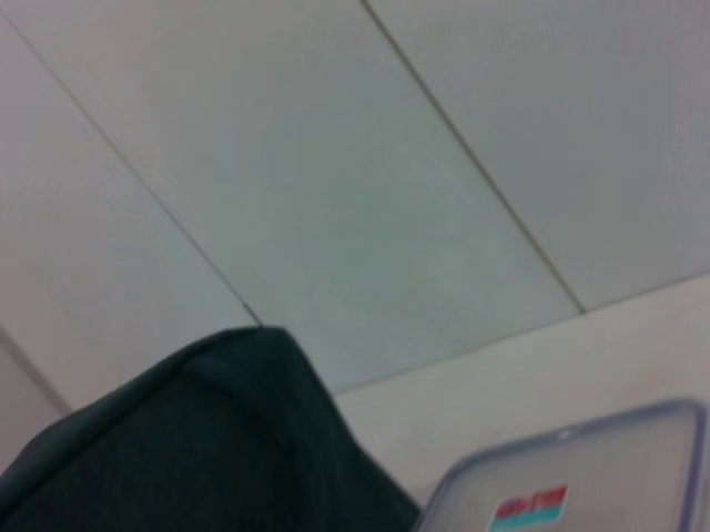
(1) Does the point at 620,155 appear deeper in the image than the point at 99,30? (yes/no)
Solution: no
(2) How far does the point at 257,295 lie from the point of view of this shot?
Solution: 66.1 cm
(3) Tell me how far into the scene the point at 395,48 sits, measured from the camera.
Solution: 44.8 cm
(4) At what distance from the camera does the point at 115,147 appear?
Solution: 63.1 cm
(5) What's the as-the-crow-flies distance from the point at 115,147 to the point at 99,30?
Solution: 10.5 cm
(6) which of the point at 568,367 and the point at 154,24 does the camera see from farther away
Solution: the point at 154,24
